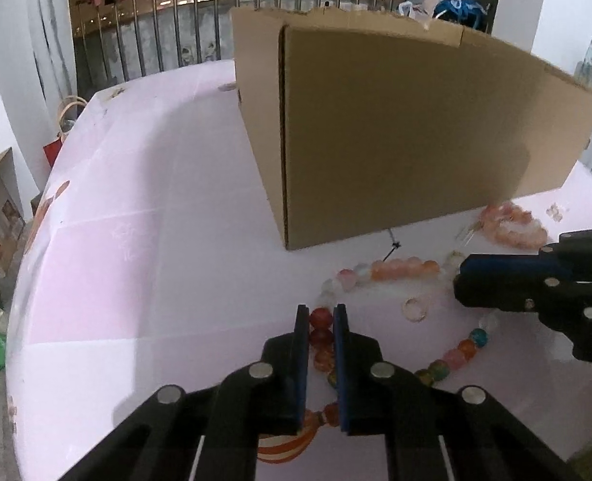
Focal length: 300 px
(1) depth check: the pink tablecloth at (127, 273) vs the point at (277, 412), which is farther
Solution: The pink tablecloth at (127, 273)
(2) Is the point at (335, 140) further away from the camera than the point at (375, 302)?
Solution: No
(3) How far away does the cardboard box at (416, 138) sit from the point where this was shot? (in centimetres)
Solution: 12.4 cm
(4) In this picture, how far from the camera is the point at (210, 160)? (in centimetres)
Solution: 23.0 cm
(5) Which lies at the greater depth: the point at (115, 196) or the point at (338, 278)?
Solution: The point at (115, 196)
